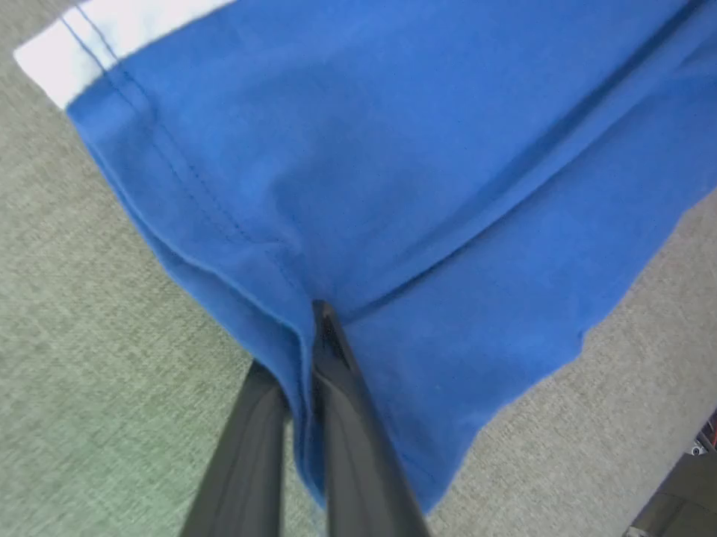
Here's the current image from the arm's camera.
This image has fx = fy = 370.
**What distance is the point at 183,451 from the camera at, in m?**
0.105m

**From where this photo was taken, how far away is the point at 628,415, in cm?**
15.5cm

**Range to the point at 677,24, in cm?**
14.4cm

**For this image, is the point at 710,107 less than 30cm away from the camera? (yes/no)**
yes

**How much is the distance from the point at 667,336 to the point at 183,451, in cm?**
18.5cm

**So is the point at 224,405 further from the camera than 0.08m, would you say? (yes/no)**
yes

